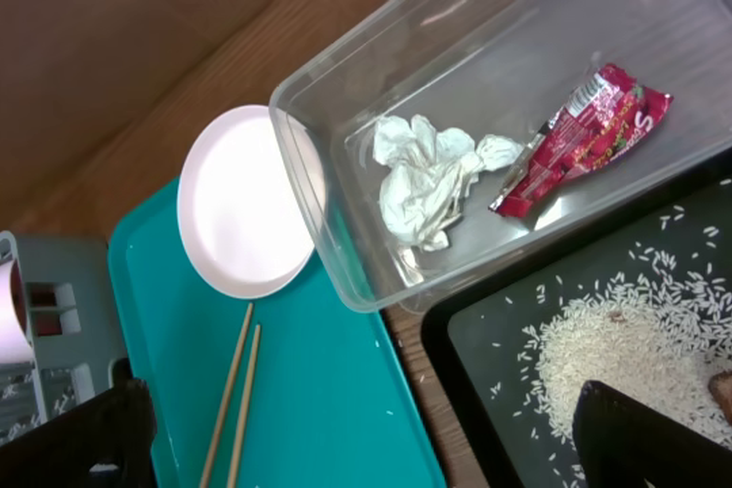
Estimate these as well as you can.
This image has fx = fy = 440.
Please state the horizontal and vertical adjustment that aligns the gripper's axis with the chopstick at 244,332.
Left: 12.0 cm and down: 19.4 cm.
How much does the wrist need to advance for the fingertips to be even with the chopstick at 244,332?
Approximately 29.0 cm.
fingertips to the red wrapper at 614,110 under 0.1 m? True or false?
False.
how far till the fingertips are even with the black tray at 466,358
Approximately 20.7 cm.
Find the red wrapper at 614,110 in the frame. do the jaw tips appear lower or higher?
Lower.
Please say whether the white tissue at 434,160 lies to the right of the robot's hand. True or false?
True.
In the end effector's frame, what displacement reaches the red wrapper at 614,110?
Right: 17.6 cm, up: 2.8 cm and forward: 24.8 cm.
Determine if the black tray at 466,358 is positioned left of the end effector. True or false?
False.
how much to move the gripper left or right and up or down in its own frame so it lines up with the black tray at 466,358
Right: 8.1 cm and down: 15.7 cm.
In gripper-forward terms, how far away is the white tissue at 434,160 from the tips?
Approximately 28.1 cm.
